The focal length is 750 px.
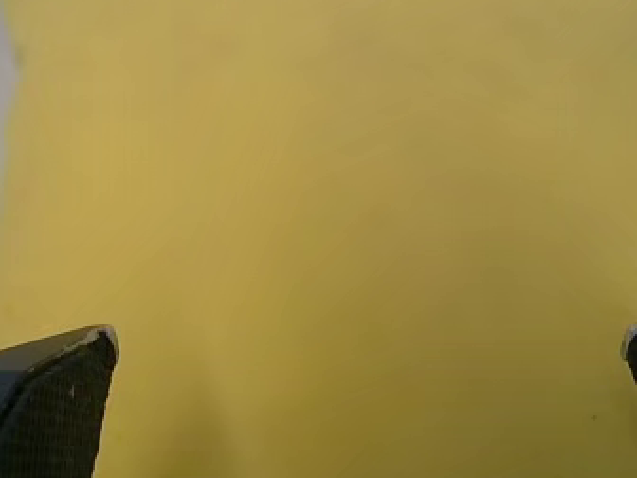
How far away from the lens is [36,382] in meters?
0.073

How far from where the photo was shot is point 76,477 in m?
0.083

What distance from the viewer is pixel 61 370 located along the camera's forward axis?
8.1cm

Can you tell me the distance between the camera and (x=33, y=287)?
0.483 feet

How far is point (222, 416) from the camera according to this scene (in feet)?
0.376

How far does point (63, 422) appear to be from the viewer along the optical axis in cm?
8.0

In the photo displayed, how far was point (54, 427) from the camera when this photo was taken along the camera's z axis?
7.7 centimetres

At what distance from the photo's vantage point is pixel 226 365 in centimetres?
12.3

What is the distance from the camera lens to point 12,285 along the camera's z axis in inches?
5.86
